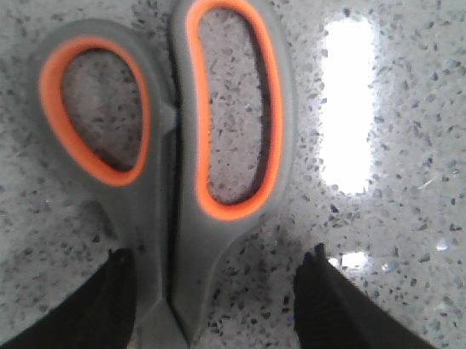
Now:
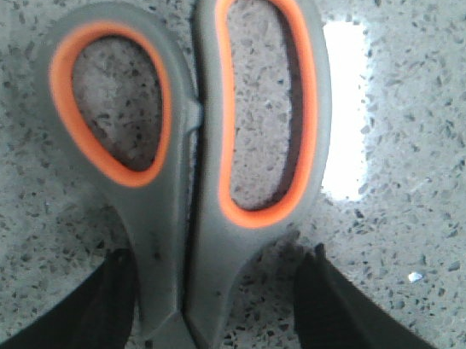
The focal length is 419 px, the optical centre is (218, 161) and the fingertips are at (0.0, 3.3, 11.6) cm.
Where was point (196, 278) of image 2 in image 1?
[179, 267]
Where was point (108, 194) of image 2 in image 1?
[95, 192]
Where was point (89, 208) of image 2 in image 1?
[85, 205]
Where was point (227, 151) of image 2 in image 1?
[202, 150]
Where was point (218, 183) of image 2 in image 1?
[194, 179]
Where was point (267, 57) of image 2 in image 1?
[247, 64]
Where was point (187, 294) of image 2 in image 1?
[171, 284]
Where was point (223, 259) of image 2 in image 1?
[202, 250]
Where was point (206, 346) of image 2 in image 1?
[191, 331]
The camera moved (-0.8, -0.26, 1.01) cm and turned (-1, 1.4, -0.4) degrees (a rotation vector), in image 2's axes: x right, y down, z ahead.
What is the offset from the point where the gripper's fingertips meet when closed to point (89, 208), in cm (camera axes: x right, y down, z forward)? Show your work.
In image 1: (85, 205)
Lens distortion: small
Without the rotation = (85, 205) rotated by (1, -1.4, 0.4) degrees = (74, 197)
Parallax in x = 74 - 89 = -15 px
Pixels from centre = 74 - 218 = -144 px
Depth = (focal length * move right - pixels from centre * move ahead) / parallax = (419 * (-0.8) - (-144) * 1.01) / (-15) = (-335.2 - (-145.44)) / (-15) = -189.76 / (-15) = 12.7 cm
Right of the camera = (x - centre x) * depth / focal length = (89 - 218) * 12.7 / 419 = -3.9 cm
Down from the camera = (y - centre y) * depth / focal length = (208 - 161) * 12.7 / 419 = 1.4 cm
From the fingertips = (right, down, depth) - fingertips = (-3.9, 1.4, 12.7) - (0.0, 3.3, 11.6) = (-3.9, -1.9, 1.1) cm
Between the fingers? no
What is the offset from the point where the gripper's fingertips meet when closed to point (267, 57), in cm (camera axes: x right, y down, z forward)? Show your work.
In image 1: (247, 64)
Lens distortion: small
Without the rotation = (247, 64) rotated by (1, -1.4, 0.4) degrees = (238, 57)
Parallax in x = 238 - 267 = -29 px
Pixels from centre = 238 - 218 = 20 px
Depth = (focal length * move right - pixels from centre * move ahead) / parallax = (419 * (-0.8) - 20 * 1.01) / (-29) = (-335.2 - 20.2) / (-29) = -355.4 / (-29) = 12.3 cm
Right of the camera = (x - centre x) * depth / focal length = (267 - 218) * 12.3 / 419 = 1.4 cm
Down from the camera = (y - centre y) * depth / focal length = (57 - 161) * 12.3 / 419 = -3.1 cm
From the fingertips = (right, down, depth) - fingertips = (1.4, -3.1, 12.3) - (0.0, 3.3, 11.6) = (1.4, -6.4, 0.7) cm
Between the fingers? no
